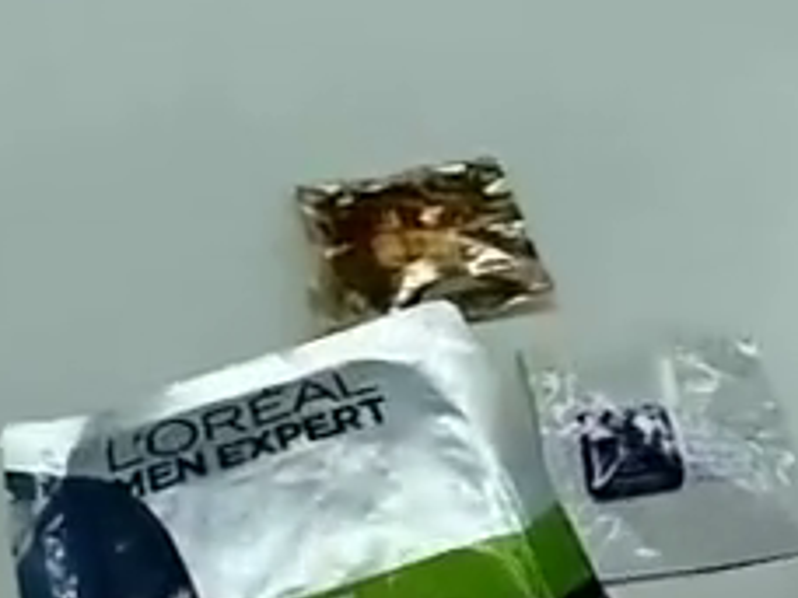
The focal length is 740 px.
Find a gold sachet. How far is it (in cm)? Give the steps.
Position in the image: (425, 236)
Endpoints: (318, 266), (525, 229)
Size in the image = sqrt((525 - 318)^2 + (266 - 229)^2) = 210 px
True size ≈ 6.1 cm
Distance = focal length * true size / size in the image = 740 * 6.1 / 210 = 21.5 cm
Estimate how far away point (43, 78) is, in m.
0.292
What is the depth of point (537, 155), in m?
0.231
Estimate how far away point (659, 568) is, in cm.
14.5
